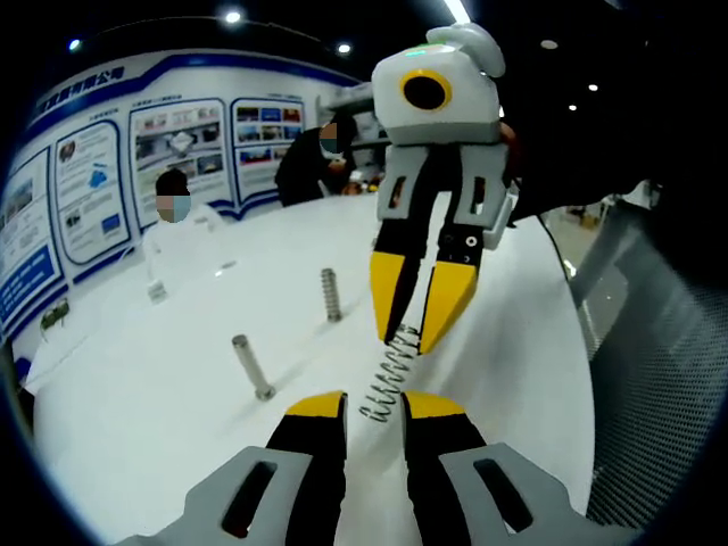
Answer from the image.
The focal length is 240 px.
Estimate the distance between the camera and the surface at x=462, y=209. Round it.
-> 0.1 m.
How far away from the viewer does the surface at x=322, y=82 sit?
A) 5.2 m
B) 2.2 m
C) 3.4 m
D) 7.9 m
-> B
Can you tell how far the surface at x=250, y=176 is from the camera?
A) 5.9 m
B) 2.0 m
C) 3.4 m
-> B
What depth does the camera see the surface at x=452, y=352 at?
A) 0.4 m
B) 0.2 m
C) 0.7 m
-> B
